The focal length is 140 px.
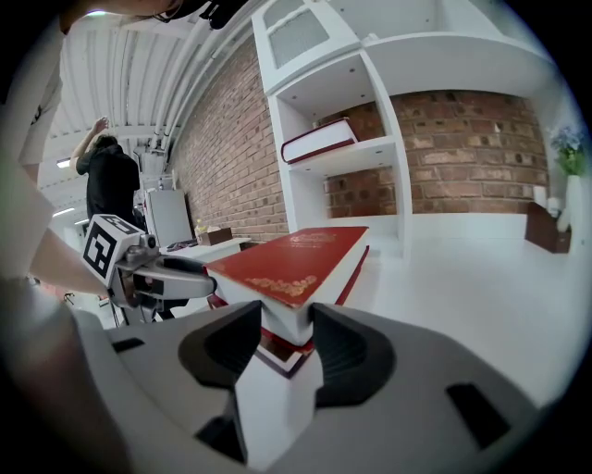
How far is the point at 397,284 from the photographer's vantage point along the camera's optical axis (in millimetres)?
195

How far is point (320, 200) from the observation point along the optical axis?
491 mm

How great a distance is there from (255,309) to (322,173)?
1.438 ft

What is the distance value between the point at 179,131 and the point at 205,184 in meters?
1.571

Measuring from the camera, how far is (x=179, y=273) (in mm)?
156

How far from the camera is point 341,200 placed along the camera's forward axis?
0.568 m

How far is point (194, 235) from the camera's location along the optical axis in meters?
1.931

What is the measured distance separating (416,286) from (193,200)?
217.9cm

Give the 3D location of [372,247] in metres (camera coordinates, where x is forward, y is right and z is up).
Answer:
(0.365, 0.231, -0.032)

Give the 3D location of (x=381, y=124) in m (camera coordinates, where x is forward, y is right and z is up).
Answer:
(0.386, 0.338, 0.420)

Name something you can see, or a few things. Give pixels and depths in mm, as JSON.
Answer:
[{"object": "shelf", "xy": [343, 152], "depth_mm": 251}]

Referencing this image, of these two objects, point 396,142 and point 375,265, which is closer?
point 396,142

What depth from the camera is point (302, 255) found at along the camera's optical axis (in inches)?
5.97

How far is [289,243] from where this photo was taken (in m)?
0.202

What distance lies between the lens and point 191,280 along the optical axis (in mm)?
154

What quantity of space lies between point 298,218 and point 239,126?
0.939m

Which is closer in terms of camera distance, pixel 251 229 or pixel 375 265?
pixel 375 265
